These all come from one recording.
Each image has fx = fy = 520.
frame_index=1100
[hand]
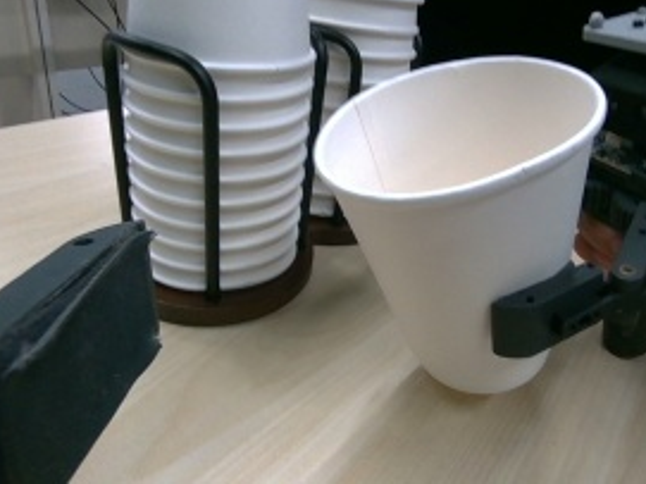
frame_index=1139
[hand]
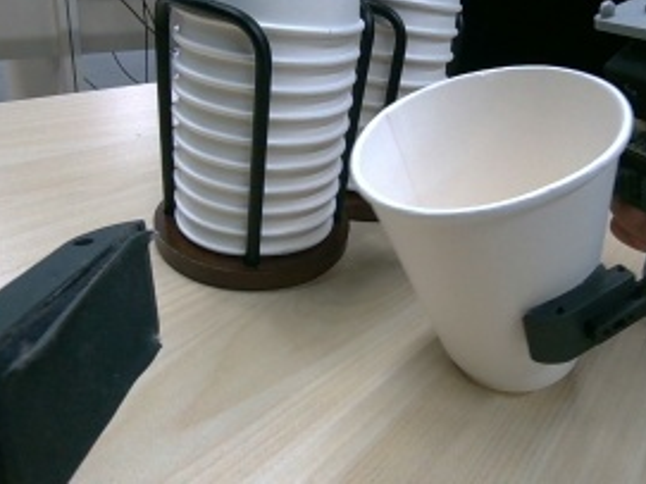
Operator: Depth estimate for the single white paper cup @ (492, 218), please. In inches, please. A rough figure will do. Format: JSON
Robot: {"result_in": 6}
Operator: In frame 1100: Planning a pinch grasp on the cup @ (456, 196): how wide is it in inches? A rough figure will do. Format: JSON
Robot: {"result_in": 3}
